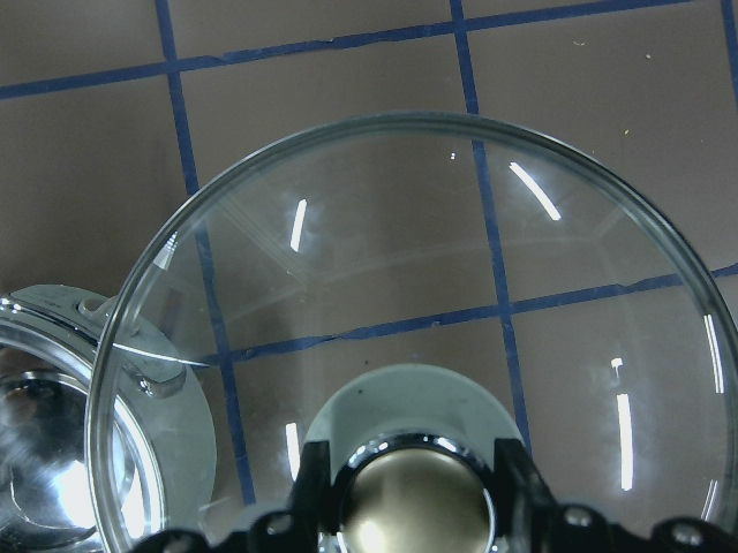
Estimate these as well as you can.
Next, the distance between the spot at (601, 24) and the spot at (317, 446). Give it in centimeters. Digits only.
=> 44.1
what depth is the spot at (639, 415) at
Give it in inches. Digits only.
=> 17.2
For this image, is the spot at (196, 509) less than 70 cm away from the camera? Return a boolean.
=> true
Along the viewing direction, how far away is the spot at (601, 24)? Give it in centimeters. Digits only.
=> 44.4
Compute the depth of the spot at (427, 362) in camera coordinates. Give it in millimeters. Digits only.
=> 443
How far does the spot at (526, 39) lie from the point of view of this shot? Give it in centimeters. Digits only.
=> 44.0
